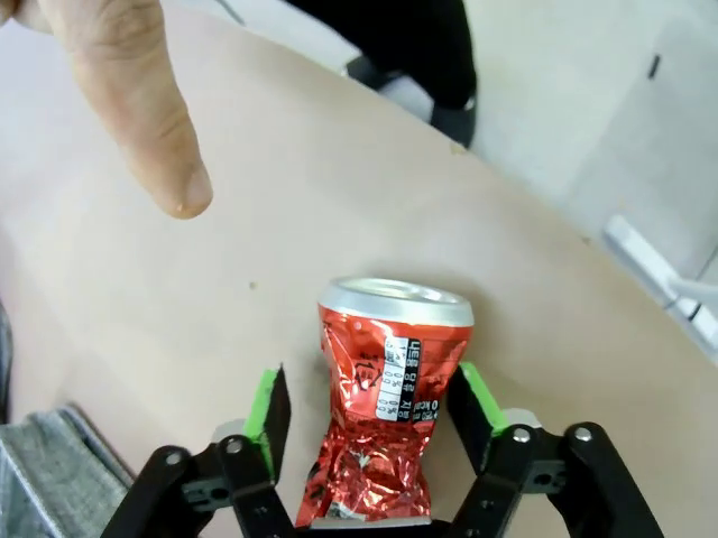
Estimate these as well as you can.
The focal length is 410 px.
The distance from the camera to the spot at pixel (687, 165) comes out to 81.1 cm.
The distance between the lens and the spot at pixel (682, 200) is 82.4 cm.
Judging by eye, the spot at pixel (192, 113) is 18.2 cm from the camera.
